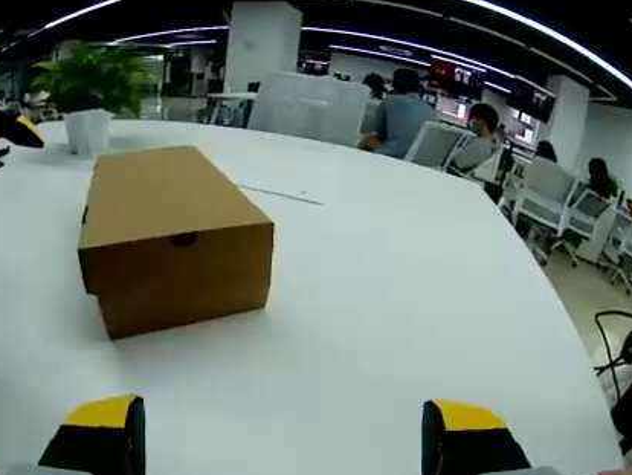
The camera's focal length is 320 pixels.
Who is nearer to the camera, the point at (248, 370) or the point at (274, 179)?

the point at (248, 370)

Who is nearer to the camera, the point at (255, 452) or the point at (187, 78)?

the point at (255, 452)

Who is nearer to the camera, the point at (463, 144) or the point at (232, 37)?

the point at (463, 144)

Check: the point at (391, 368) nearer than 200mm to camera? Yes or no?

no

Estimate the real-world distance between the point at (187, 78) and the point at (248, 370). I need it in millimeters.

6371mm

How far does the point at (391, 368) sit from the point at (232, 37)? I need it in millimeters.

6005mm

